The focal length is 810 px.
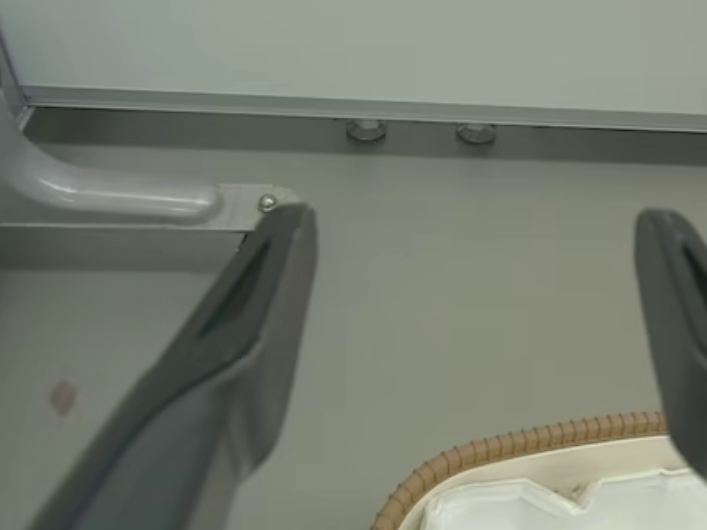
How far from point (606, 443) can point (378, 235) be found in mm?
317

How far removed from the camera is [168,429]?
0.255 feet

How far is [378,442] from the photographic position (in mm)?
560

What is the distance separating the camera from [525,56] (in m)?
0.628

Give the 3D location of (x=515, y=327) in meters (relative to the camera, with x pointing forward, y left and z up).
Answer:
(0.619, -0.129, -0.048)

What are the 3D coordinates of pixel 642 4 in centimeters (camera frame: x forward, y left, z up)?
(58.7, -22.6, 20.4)

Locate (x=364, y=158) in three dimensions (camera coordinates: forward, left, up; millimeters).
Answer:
(742, -14, 100)

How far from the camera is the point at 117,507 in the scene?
7.1 cm

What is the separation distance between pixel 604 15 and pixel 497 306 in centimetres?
24.5

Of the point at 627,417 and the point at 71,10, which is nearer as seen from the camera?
the point at 627,417

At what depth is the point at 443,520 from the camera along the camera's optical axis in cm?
38.9

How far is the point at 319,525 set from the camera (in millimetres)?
525

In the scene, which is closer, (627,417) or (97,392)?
(627,417)

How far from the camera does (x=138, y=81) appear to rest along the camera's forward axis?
65.9 cm

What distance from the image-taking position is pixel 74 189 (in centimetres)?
57.4

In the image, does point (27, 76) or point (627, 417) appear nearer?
point (627, 417)

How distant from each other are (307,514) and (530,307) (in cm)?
23.3

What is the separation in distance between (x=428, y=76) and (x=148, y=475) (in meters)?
0.605

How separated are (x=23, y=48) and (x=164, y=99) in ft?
0.364

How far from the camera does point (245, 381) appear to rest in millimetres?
86

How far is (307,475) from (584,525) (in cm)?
19.4

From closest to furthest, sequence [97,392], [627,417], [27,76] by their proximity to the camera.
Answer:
[627,417], [97,392], [27,76]

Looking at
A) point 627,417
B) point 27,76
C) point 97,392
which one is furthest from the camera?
point 27,76
